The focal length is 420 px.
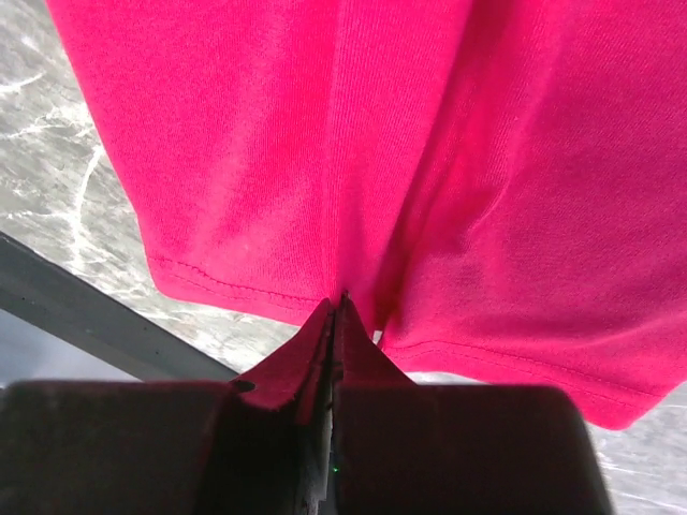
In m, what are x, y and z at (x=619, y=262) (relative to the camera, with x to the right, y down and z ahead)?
(0.076, 0.002, 0.118)

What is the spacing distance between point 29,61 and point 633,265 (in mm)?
185

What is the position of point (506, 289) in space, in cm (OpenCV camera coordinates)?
(5.0, 1.1, 13.6)

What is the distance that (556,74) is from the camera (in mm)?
87

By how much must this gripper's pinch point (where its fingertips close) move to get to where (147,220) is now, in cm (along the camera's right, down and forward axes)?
(-7.1, -3.1, 0.7)

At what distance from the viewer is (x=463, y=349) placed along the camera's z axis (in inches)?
6.59

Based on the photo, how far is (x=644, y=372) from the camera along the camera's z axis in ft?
0.508

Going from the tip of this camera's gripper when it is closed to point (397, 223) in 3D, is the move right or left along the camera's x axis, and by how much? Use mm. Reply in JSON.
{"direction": "right", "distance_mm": 19}

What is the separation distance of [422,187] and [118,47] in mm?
88

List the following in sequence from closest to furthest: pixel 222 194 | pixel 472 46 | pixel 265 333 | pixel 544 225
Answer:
1. pixel 472 46
2. pixel 544 225
3. pixel 222 194
4. pixel 265 333

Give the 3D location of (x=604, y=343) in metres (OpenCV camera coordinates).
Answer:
(0.089, 0.031, 0.147)

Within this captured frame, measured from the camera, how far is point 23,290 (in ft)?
0.864

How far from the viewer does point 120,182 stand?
0.158 m

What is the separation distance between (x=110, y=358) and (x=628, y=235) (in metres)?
0.353

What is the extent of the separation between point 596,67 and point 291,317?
141 mm

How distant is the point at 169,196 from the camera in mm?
146

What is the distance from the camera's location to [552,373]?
16.5 centimetres

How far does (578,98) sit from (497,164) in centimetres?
2.2

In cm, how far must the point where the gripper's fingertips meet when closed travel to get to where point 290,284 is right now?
2.6

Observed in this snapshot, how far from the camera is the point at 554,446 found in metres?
0.031

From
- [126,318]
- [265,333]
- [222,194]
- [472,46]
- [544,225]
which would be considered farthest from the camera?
[126,318]

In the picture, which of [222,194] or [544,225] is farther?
[222,194]

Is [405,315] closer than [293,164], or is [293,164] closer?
[293,164]

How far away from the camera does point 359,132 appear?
106mm

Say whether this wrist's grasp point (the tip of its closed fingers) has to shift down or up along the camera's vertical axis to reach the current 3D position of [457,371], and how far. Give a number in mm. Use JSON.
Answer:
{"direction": "down", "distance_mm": 30}

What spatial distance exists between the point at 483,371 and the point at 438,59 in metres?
0.127

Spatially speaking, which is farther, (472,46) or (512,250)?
(512,250)
